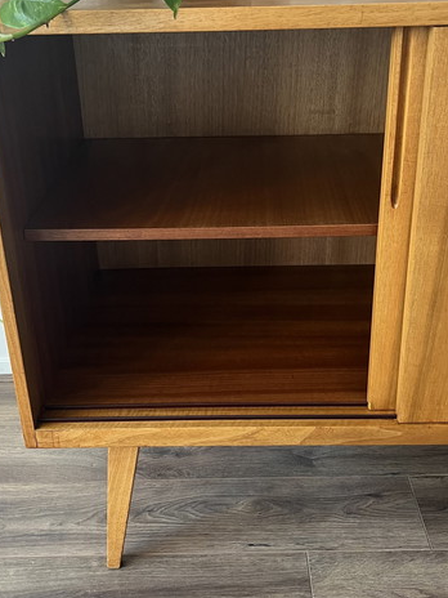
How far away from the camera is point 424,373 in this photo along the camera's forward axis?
854 millimetres

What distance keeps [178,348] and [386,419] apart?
0.30m

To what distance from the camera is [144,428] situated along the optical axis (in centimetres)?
90

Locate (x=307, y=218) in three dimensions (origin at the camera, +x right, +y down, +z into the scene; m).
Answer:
(0.10, -0.09, 0.83)

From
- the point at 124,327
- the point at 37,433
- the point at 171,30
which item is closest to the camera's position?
the point at 171,30

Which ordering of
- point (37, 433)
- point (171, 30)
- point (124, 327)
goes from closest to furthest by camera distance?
point (171, 30)
point (37, 433)
point (124, 327)

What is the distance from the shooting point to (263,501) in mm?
1130

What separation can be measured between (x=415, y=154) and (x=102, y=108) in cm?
56

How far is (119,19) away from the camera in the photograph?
0.68 meters

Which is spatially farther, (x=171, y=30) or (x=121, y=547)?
(x=121, y=547)

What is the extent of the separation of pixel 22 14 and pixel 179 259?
25.5 inches

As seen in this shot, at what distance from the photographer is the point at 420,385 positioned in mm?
862

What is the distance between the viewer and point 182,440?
0.90 m

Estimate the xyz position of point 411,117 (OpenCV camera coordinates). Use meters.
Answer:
(0.19, -0.18, 0.73)

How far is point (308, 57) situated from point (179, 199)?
345mm

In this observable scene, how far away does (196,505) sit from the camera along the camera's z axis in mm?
1128

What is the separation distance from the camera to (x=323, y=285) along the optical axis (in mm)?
1160

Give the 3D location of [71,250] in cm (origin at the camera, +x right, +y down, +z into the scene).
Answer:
(-22, -7, 106)

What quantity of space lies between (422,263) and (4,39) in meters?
0.48

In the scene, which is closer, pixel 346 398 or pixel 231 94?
pixel 346 398

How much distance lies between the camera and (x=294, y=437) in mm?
890

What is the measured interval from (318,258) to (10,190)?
1.87 ft

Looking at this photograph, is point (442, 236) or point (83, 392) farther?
point (83, 392)
